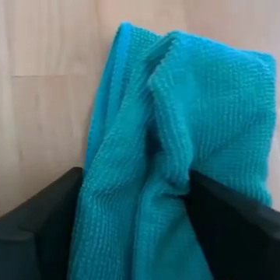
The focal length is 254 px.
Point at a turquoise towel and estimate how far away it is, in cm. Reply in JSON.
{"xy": [159, 195], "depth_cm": 9.3}
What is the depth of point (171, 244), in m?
0.09
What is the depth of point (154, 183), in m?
0.09
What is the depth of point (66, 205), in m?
0.08
